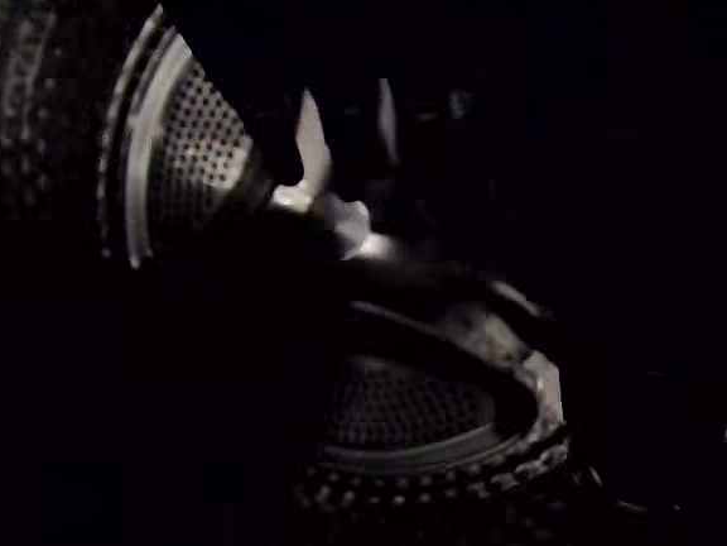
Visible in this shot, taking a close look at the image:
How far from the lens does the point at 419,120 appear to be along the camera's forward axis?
8.3 cm

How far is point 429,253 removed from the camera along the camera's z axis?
0.204 metres

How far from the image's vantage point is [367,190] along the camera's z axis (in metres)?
0.191

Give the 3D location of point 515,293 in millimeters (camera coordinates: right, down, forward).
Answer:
(77, 10, 190)

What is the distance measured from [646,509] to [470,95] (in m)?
0.103

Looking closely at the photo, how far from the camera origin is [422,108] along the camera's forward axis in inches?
3.10

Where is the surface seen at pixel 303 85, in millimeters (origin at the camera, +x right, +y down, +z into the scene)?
(-13, -39, 83)

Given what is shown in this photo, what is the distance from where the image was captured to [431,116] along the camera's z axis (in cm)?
8.0

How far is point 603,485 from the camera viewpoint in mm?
97

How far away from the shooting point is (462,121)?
0.076 metres

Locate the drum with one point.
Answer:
[401,413]

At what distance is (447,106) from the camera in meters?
0.077
